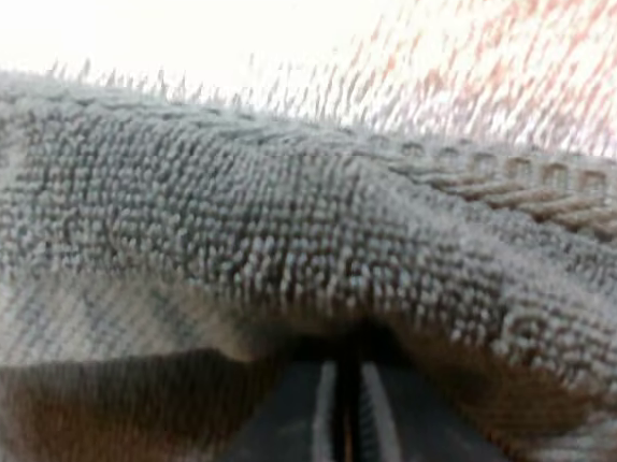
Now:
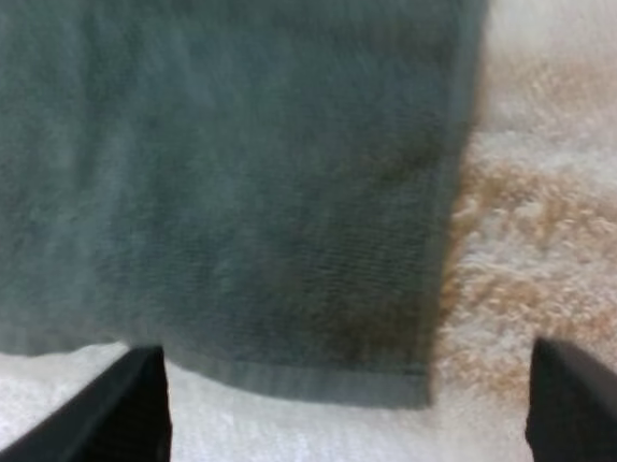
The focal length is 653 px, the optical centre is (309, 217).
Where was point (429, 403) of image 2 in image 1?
out of view
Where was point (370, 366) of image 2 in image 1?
out of view
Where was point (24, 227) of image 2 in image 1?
out of view
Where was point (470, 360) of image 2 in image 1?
out of view
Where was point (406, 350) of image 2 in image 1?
out of view
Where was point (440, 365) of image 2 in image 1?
out of view
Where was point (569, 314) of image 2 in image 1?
out of view
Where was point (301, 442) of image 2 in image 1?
out of view
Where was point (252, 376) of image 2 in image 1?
out of view
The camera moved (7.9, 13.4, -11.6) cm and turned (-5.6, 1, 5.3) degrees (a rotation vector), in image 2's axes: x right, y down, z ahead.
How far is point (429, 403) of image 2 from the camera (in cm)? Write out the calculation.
In image 1: out of view, so can't triangulate
Depth by eye ≈ 25.0 cm
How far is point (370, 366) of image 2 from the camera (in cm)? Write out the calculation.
In image 1: out of view, so can't triangulate
Depth by eye ≈ 25.3 cm
